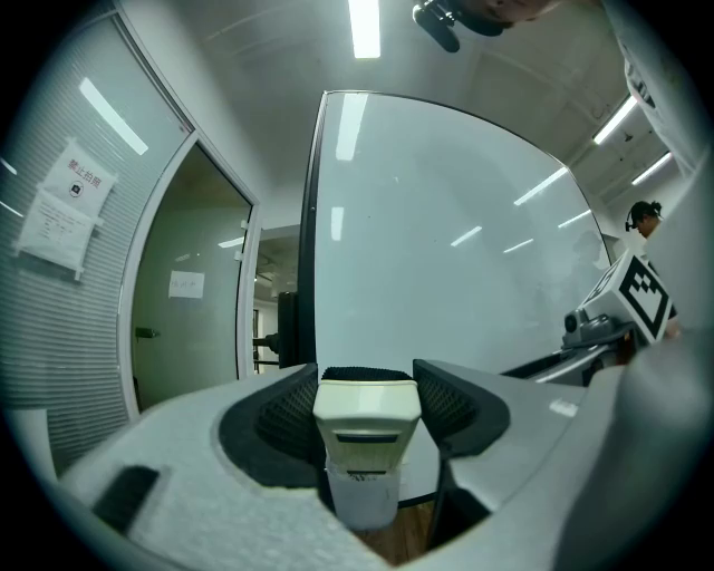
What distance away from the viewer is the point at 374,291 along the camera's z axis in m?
0.196

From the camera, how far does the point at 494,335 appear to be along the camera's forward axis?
193mm

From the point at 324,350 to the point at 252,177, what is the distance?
189.2 centimetres

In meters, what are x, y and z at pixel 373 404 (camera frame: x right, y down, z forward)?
(0.006, 0.053, 0.066)

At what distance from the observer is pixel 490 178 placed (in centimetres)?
25.8

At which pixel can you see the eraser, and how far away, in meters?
(365, 419), 0.060 meters

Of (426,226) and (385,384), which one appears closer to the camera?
(385,384)

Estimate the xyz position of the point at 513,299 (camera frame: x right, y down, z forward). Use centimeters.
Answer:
(23.9, 2.3, 20.6)

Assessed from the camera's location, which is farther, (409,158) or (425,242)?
(409,158)

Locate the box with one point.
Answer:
(363,503)

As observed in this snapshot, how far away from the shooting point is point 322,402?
67mm

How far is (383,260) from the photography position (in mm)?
205

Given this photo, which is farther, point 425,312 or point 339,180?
point 339,180

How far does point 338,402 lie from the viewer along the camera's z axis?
67 millimetres

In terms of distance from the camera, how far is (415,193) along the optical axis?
231mm

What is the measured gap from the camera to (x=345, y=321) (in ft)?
0.612

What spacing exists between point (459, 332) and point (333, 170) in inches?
11.68

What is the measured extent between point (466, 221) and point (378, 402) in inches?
10.74

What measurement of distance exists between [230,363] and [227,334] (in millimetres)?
257
